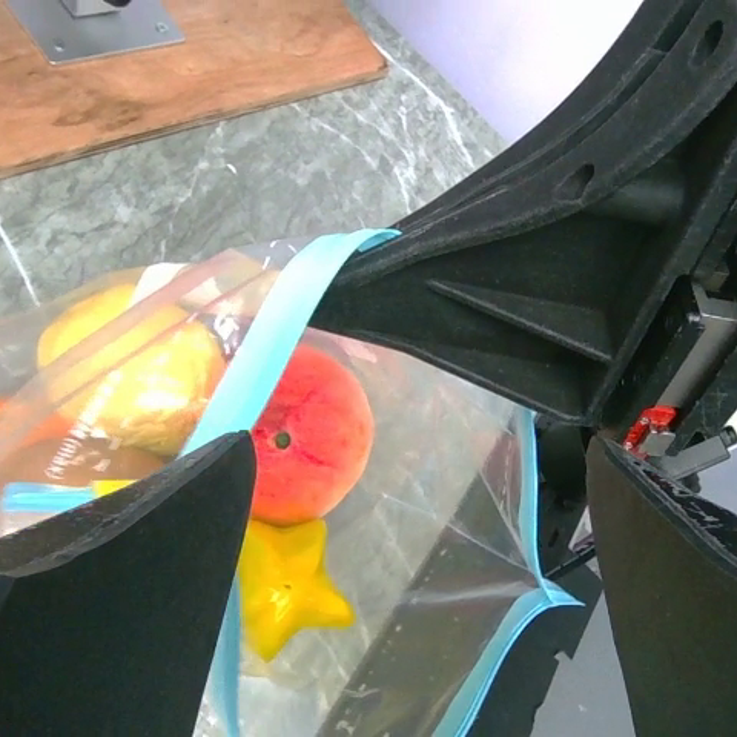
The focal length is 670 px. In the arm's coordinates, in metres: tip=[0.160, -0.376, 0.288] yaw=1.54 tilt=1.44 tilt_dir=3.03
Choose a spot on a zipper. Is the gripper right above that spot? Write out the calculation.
Zipper: pixel (274, 346)
Going straight down, the gripper lands at: (179, 621)
Error right in the image ≈ -0.034 m, ignoring height (the point only appears right of the landing spot because of the viewpoint)
Error up in the image ≈ 0.021 m
Image right, in the arm's axes = (cos(yaw), sin(yaw)) = (cos(1.54), sin(1.54)) = (0.031, 1.000)
Image up, in the arm's axes = (-sin(yaw), cos(yaw)) = (-1.000, 0.031)
Move = error right · image right + error up · image up = -0.034 · (0.031, 1.000) + 0.021 · (-1.000, 0.031) = (-0.022, -0.033) m
New position = tip + move = (0.160, -0.376) + (-0.022, -0.033) = (0.138, -0.409) m
Length of the move = √((-0.022)² + (-0.033)²) = 0.040 m
Lined up (within 0.02 m)? 0.040 ≥ 0.02, so no
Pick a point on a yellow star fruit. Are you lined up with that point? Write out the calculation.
Yellow star fruit: pixel (281, 591)
Going straight down, the gripper lands at: (179, 621)
Error right in the image ≈ 0.015 m
Error up in the image ≈ -0.006 m, ignoring height (the point only appears above the landing spot because of the viewpoint)
Image right, in the arm's axes = (cos(yaw), sin(yaw)) = (cos(1.54), sin(1.54)) = (0.031, 1.000)
Image up, in the arm's axes = (-sin(yaw), cos(yaw)) = (-1.000, 0.031)
Move = error right · image right + error up · image up = 0.015 · (0.031, 1.000) + (-0.006) · (-1.000, 0.031) = (0.006, 0.015) m
New position = tip + move = (0.160, -0.376) + (0.006, 0.015) = (0.166, -0.361) m
Length of the move = √(0.006² + 0.015²) = 0.016 m
Lined up (within 0.02 m)? 0.016 < 0.02, so yes
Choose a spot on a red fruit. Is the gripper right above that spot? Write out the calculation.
Red fruit: pixel (312, 430)
Going straight down, the gripper lands at: (179, 621)
Error right in the image ≈ 0.014 m
Error up in the image ≈ 0.056 m
Image right, in the arm's axes = (cos(yaw), sin(yaw)) = (cos(1.54), sin(1.54)) = (0.031, 1.000)
Image up, in the arm's axes = (-sin(yaw), cos(yaw)) = (-1.000, 0.031)
Move = error right · image right + error up · image up = 0.014 · (0.031, 1.000) + 0.056 · (-1.000, 0.031) = (-0.056, 0.016) m
New position = tip + move = (0.160, -0.376) + (-0.056, 0.016) = (0.104, -0.360) m
Length of the move = √((-0.056)² + 0.016²) = 0.058 m
Lined up (within 0.02 m)? 0.058 ≥ 0.02, so no
